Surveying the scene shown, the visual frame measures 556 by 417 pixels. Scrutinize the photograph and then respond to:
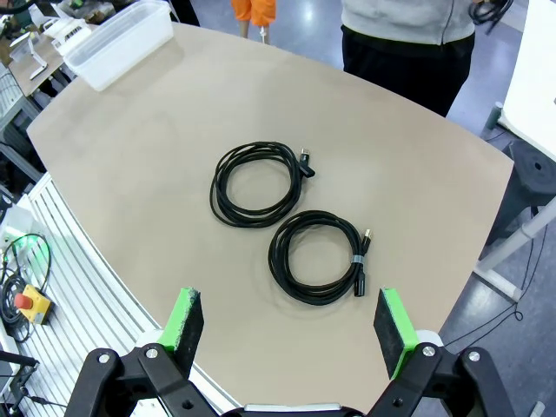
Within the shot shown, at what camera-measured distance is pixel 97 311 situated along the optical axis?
621 mm

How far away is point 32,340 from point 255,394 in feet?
2.21

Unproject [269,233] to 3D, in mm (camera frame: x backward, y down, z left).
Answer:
(-479, 25, 15)

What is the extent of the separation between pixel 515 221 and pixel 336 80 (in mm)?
1306

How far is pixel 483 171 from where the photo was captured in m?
0.47

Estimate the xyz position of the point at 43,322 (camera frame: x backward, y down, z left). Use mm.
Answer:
(-624, 276, 616)

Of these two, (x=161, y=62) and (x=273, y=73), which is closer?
(x=273, y=73)

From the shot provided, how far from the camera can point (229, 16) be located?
2460 mm

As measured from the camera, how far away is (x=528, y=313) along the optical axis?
105.7 cm

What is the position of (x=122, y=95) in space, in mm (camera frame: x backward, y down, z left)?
(-714, -319, 412)

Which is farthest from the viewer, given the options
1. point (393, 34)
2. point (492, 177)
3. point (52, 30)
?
point (52, 30)

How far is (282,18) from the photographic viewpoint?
233.7cm

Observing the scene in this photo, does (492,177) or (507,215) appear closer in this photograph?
(492,177)

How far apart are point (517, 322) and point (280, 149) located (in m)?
1.32

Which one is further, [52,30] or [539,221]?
[52,30]

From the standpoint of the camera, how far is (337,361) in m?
0.38

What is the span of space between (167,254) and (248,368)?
8.86 inches

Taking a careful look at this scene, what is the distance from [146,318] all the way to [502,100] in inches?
89.41

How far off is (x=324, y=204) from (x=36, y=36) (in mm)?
2703

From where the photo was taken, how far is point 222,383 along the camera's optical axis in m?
0.39

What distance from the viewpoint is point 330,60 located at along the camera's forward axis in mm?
1979

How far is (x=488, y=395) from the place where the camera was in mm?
67

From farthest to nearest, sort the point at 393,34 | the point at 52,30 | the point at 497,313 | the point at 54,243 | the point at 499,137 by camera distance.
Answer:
the point at 499,137 > the point at 52,30 > the point at 497,313 > the point at 54,243 > the point at 393,34
